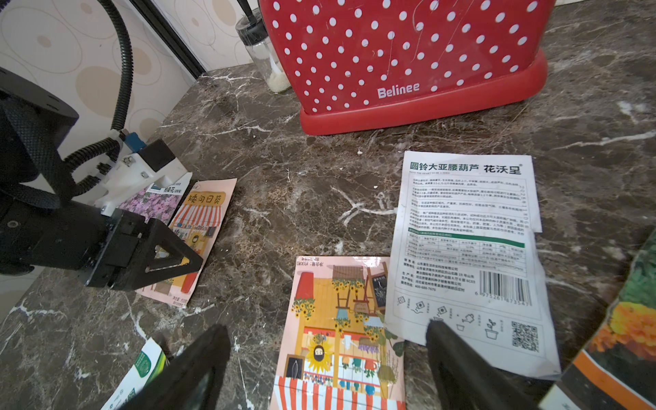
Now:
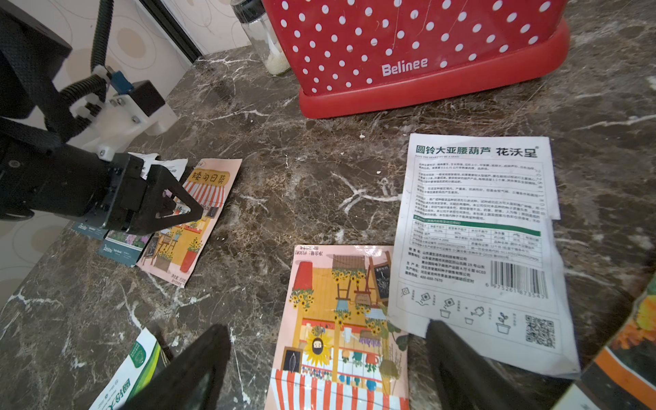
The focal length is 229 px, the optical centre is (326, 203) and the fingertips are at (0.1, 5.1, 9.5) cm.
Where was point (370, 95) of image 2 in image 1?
[367, 115]
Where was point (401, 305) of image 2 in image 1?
[397, 313]
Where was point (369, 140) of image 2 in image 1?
[366, 156]
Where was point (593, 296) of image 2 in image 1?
[573, 303]
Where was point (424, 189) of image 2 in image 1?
[417, 203]
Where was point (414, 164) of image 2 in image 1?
[408, 180]
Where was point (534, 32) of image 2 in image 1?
[515, 62]
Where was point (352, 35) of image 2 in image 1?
[350, 62]
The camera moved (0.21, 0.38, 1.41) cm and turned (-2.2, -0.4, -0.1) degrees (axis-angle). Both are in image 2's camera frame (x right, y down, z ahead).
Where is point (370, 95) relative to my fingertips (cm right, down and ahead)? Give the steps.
Match in image 1: (367, 115)
Lens distortion: small, but non-square pixels can throw off triangulation
Depth: about 25.7 cm
Right of the camera: about 4.9 cm
Down from the camera: about -11.3 cm
From the fingertips = (right, down, depth) - fingertips = (4.9, -11.3, 25.7) - (0.1, 5.1, 9.5) = (4.8, -16.4, 16.2) cm
Is that point where the fingertips would close? no
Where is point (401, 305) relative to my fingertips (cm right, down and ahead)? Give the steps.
Match in image 1: (397, 313)
Lens distortion: small
Corrected for the turn = (397, 313) rotated by (2.2, 0.4, 0.1) degrees = (397, 303)
Shift in x = 397 - 401 = -4 px, too small to triangulate
Depth: about 17.4 cm
Right of the camera: about 5.7 cm
Down from the camera: about 7.2 cm
From the fingertips = (right, down, depth) - fingertips = (5.7, 7.2, 17.4) - (0.1, 5.1, 9.5) = (5.6, 2.1, 7.9) cm
Is that point where the fingertips would close? no
